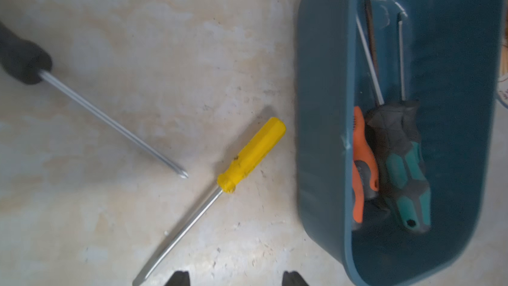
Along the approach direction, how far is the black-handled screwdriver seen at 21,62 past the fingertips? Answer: It's 2.0 inches.
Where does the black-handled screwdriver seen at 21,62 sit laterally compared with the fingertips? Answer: It's 4.2 inches to the left.
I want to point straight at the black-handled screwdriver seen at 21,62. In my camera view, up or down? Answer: Nudge it up.
